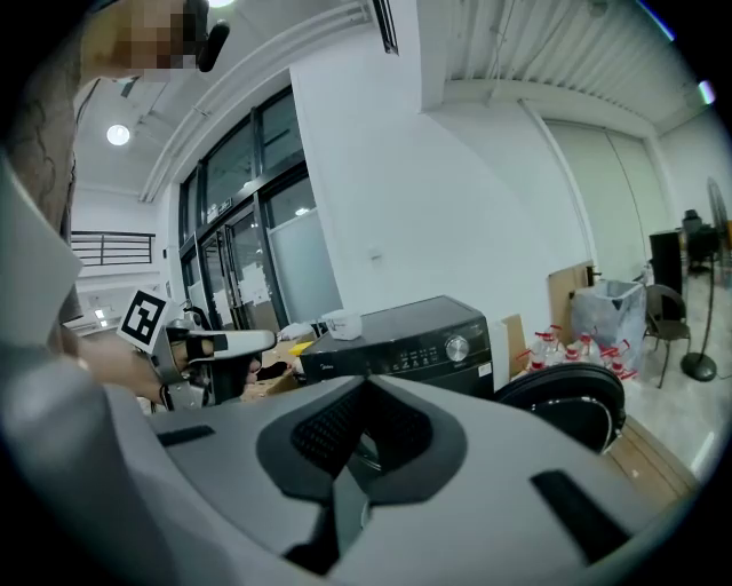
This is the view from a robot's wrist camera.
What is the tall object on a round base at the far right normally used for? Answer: Blowing air to cool people
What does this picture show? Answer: A fisheye view over a grey gripper shows a person at the left, a dark front-loading washing machine with a clear container on top, red-capped bottles, and a white room with tall dark-framed windows.
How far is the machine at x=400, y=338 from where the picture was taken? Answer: Roughly 44.6 cm
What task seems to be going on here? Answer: Someone seems to be using hand-held grippers to handle things near a dark appliance.
